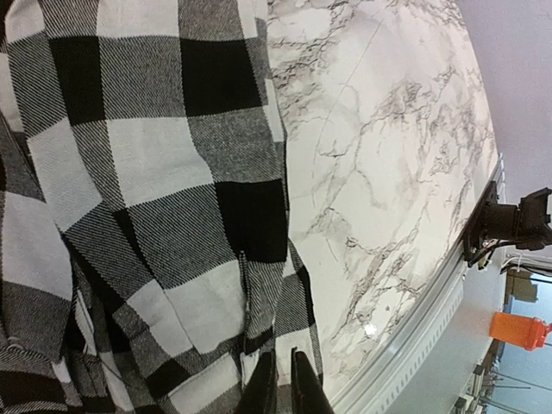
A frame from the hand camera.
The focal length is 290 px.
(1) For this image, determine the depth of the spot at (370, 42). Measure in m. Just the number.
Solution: 0.228
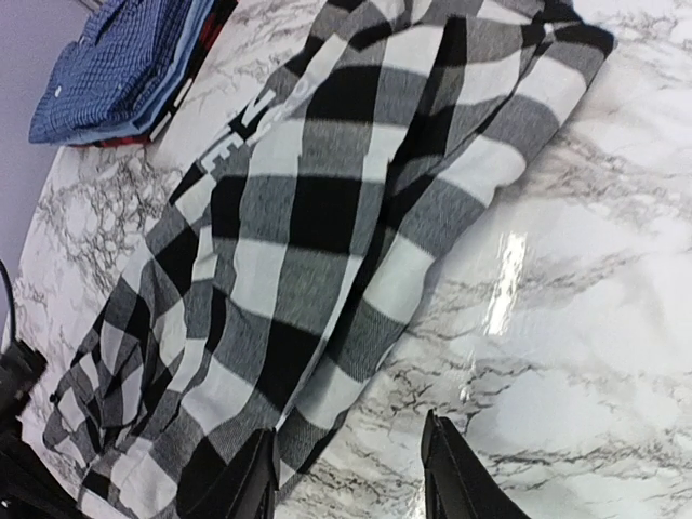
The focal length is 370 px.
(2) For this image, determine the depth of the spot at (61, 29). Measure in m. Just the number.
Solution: 0.467
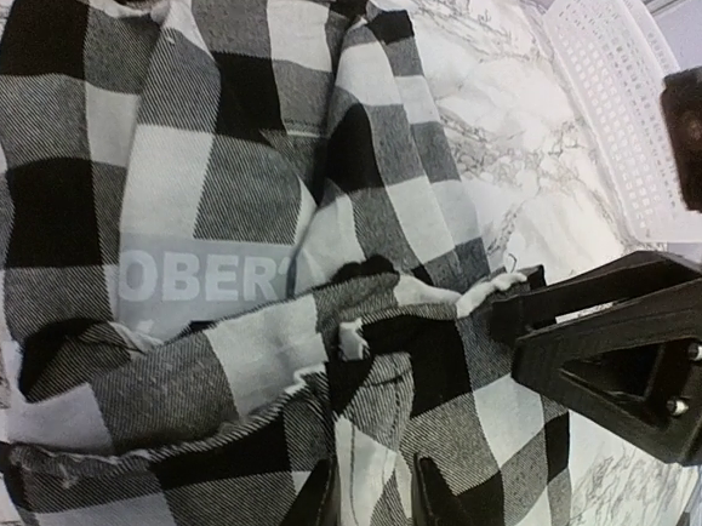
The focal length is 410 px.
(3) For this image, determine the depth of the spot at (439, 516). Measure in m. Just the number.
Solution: 0.064
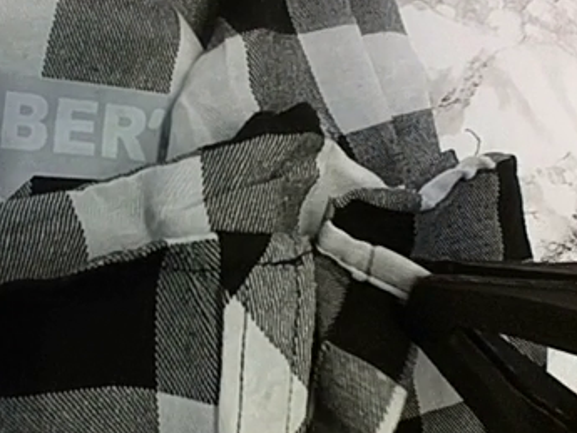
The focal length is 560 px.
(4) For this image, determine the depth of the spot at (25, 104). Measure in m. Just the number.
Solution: 0.137
